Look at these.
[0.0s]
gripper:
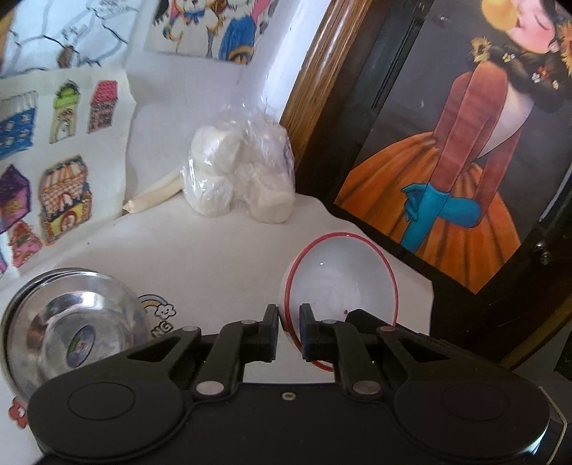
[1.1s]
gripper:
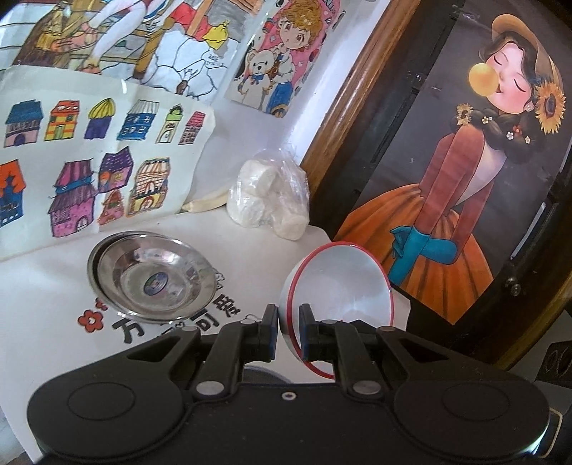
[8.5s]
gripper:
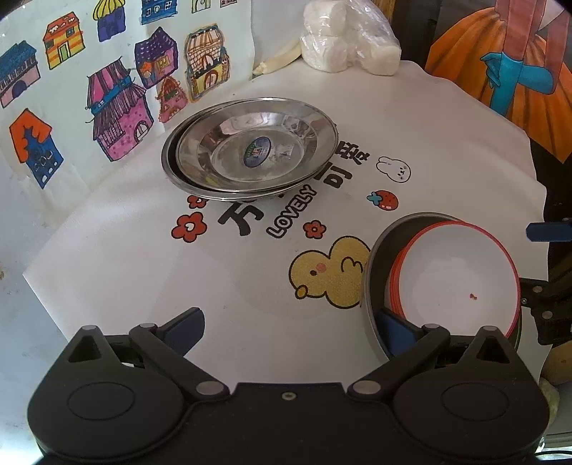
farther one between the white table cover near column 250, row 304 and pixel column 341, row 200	pixel column 341, row 200
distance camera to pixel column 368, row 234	8.8 inches
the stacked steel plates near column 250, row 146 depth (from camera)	10.6 inches
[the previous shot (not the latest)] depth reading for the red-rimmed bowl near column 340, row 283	7.5 inches
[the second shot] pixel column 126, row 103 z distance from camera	10.2 inches
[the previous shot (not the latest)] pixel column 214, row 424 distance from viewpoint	1.8 inches
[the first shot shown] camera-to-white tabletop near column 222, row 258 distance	14.6 inches
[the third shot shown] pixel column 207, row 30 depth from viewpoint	10.0 inches
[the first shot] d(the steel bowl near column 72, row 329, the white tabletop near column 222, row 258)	8.9 inches
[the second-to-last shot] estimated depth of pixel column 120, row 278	11.3 inches
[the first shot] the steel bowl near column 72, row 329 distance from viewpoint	7.6 inches
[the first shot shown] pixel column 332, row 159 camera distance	30.3 inches
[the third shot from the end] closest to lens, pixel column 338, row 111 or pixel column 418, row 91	pixel column 418, row 91
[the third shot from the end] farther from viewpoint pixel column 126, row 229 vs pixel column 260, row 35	pixel column 260, row 35
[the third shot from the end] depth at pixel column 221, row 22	11.3 inches
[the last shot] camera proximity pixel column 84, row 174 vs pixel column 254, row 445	pixel column 254, row 445
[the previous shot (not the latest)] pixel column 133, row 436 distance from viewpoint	1.5 inches
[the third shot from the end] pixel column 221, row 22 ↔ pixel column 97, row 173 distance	11.2 inches
